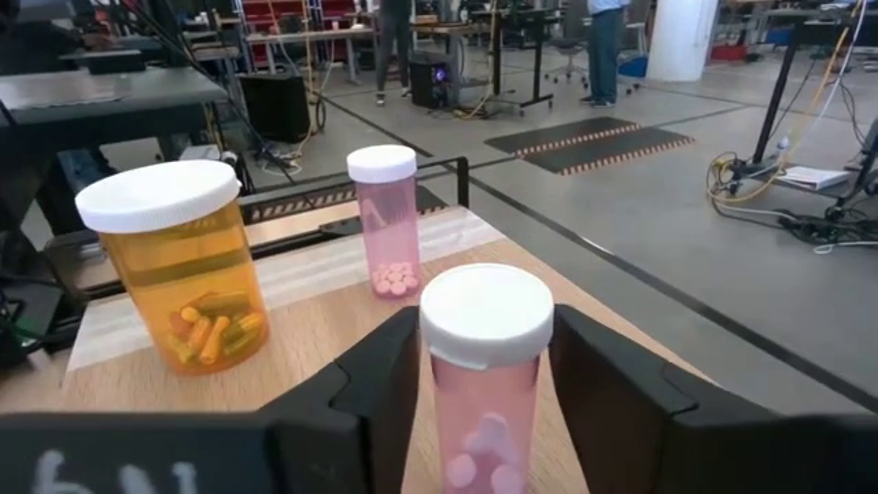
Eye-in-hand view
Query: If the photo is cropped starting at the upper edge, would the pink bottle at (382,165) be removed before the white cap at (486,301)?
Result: yes
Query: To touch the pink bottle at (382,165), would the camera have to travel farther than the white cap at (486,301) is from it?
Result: yes
